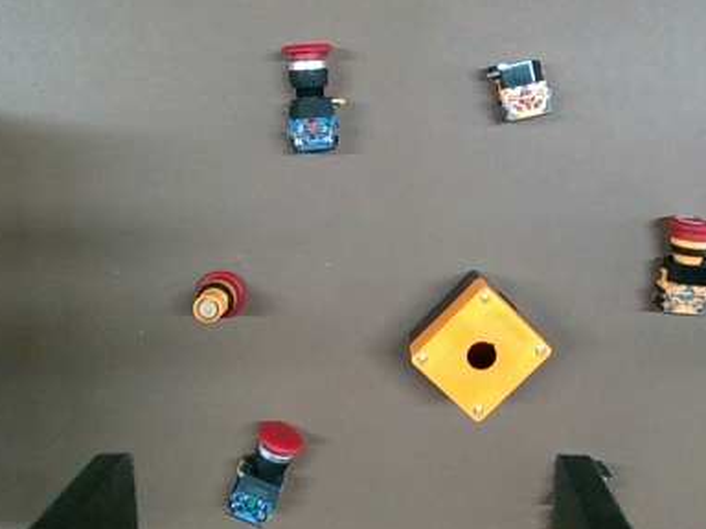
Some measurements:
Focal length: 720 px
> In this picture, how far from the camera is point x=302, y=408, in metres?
0.59
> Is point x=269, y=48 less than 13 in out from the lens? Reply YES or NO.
NO.
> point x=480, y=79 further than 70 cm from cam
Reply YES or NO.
NO.
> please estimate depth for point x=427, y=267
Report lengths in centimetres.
57
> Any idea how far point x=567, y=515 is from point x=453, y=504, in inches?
19
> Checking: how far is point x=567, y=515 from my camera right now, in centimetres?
14
